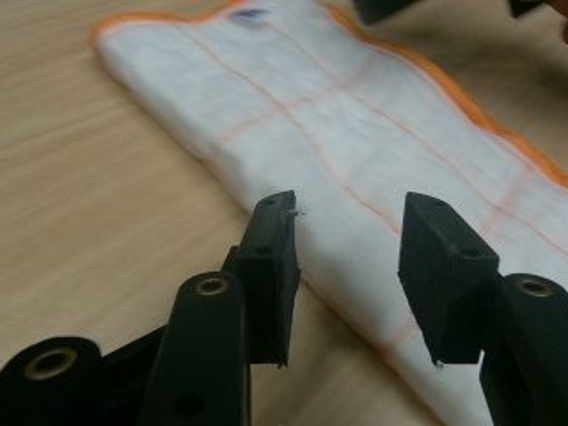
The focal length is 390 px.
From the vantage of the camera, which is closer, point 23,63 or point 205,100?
point 205,100

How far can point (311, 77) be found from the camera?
0.609 ft

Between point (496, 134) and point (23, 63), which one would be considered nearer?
point (496, 134)

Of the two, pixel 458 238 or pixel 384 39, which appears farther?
pixel 384 39

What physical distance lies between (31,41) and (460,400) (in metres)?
0.253

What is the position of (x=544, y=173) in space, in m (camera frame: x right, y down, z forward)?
(0.116, -0.018, 0.162)

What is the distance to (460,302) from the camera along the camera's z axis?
0.232 ft

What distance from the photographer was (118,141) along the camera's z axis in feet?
0.562

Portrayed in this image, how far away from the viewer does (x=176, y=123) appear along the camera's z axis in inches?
6.52

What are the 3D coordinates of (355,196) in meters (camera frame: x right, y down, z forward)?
(0.028, -0.006, 0.145)

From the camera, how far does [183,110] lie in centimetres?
16.3

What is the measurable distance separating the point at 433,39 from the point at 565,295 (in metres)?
0.214

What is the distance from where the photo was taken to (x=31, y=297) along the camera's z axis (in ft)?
0.427

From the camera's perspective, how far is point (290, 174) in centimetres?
14.4

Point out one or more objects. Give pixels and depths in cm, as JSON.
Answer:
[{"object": "cloth", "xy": [398, 116], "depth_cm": 17.2}]

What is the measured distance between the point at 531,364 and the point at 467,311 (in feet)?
0.065

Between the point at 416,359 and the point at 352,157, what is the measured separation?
80mm

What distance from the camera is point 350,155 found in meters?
0.155
